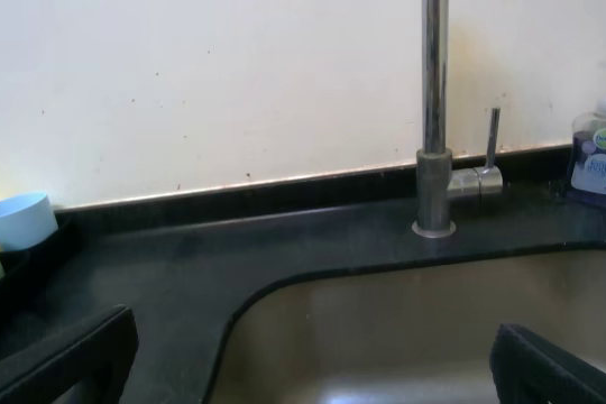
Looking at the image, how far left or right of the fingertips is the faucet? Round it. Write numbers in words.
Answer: right five inches
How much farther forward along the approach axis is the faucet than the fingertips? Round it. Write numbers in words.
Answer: eleven inches
